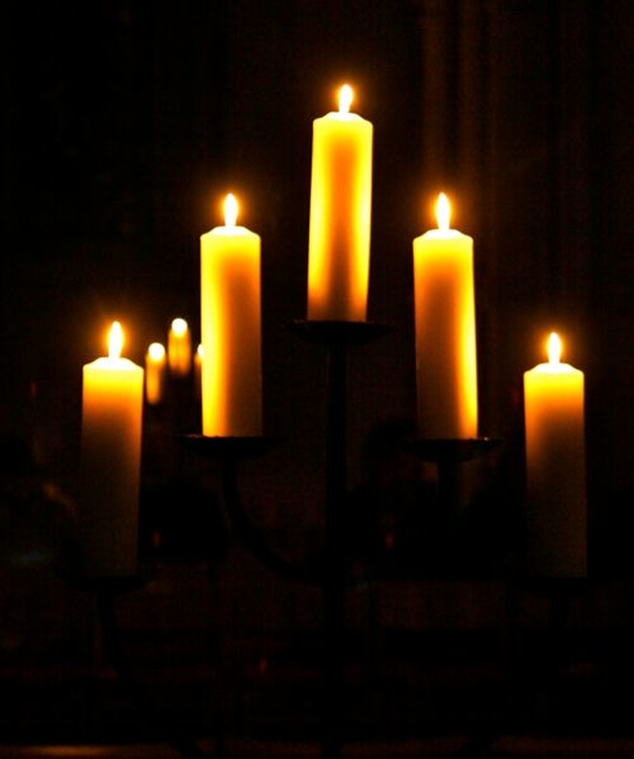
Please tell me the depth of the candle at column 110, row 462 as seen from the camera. Estimated at 174 centimetres.
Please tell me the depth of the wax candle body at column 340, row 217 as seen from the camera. Estimated at 171 centimetres.
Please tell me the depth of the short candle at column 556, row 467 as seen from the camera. Estimated at 174 centimetres.
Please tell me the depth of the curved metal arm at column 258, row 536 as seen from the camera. Estimated at 178 centimetres.
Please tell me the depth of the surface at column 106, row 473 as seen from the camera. Estimated at 174 centimetres.
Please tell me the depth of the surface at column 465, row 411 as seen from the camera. Estimated at 176 centimetres.
